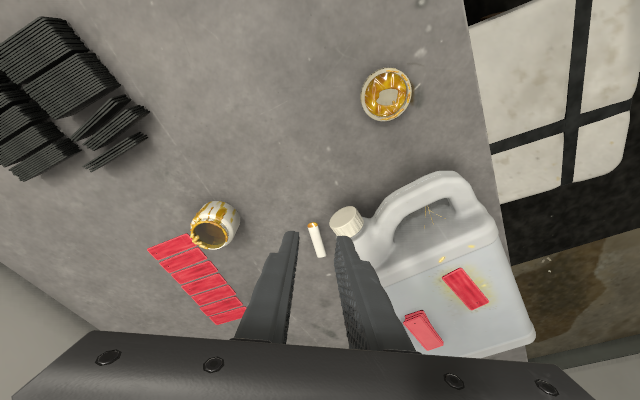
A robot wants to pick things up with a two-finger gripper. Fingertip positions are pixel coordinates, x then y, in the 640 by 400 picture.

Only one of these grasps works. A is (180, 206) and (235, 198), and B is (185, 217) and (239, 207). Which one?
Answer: B

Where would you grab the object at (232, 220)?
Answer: [[190, 209], [242, 235]]

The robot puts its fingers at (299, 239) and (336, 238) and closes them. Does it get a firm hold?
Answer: Yes

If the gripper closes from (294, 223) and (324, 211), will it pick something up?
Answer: No

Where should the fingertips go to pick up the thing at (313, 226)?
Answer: [[306, 240], [329, 236]]

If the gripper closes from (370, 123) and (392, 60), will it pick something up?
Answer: Yes

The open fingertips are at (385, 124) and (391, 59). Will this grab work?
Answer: Yes

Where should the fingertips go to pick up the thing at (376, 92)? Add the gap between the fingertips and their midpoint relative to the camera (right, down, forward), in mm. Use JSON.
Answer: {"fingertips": [[363, 123], [407, 61]], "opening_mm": 83, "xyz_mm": [78, -128, 319]}

